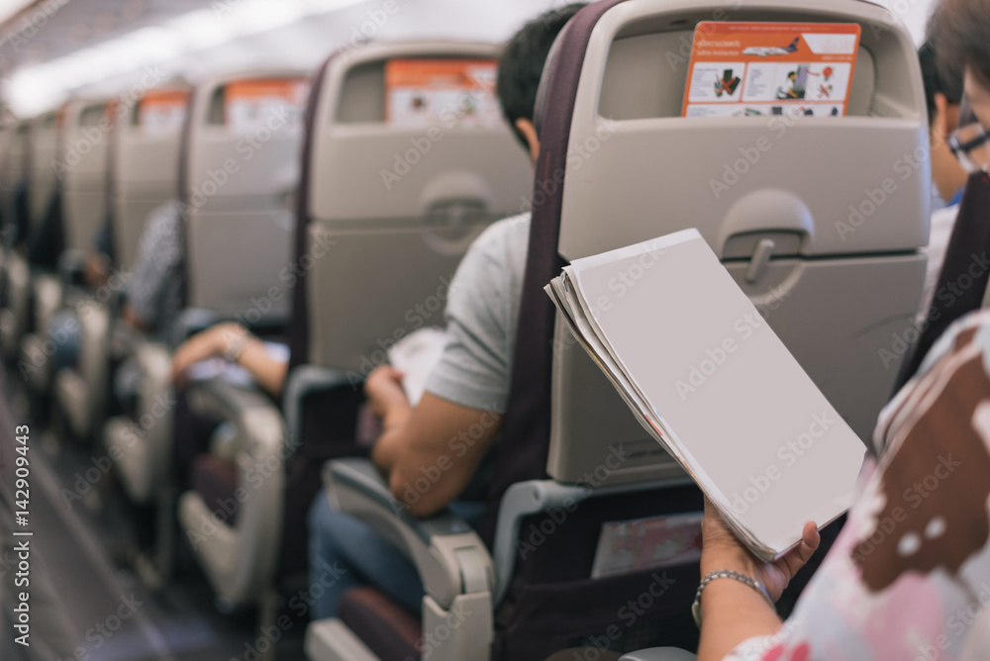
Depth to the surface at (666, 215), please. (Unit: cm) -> 160.4 cm
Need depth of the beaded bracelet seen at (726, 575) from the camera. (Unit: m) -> 1.389 m
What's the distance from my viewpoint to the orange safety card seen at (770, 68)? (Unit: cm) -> 163.5 cm
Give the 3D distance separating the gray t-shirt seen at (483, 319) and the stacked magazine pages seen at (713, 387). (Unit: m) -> 0.412 m
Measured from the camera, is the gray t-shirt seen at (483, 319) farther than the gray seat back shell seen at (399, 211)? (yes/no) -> no
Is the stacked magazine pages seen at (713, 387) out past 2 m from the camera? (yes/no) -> no
